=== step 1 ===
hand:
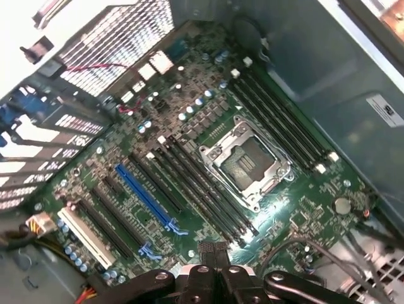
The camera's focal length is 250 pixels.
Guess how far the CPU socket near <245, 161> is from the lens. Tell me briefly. Maybe 297 millimeters.
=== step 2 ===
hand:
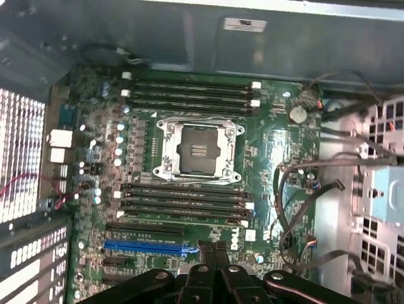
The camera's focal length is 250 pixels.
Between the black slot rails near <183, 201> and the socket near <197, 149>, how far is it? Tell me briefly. They're about 63 millimeters apart.
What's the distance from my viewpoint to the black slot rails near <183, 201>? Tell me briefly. Somewhere near 292 millimeters.
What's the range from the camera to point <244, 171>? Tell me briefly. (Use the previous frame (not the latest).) Around 295 millimeters.
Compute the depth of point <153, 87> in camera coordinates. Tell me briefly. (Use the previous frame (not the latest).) Estimated at 300 millimeters.
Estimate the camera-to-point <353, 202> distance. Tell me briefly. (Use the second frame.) Roughly 311 millimeters.
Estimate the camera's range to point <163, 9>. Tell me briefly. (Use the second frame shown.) Roughly 170 millimeters.
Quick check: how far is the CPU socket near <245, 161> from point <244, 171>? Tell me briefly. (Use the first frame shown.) It comes to 12 millimeters.
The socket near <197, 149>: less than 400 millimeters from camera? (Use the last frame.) Yes.
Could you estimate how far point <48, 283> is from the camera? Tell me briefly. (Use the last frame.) The depth is 253 millimeters.
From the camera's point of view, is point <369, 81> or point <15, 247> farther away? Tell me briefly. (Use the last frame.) The farther one is point <369, 81>.
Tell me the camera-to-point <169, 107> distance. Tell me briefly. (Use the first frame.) It's 300 millimeters away.
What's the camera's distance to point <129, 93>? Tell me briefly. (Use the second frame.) I'd estimate 281 millimeters.
